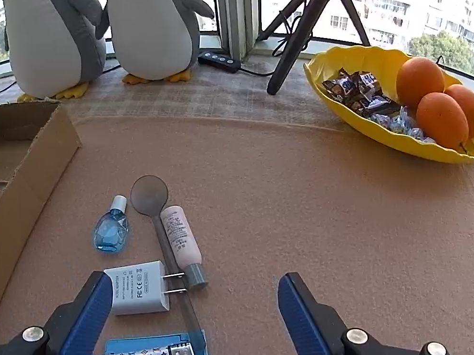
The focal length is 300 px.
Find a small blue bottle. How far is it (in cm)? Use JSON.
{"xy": [111, 230], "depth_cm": 24.4}
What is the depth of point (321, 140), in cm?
29.7
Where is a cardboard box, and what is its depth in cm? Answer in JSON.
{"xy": [8, 162], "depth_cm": 33.8}
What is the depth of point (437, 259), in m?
0.197
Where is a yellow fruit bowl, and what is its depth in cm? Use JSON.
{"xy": [384, 63], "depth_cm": 32.5}
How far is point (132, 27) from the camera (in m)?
0.338
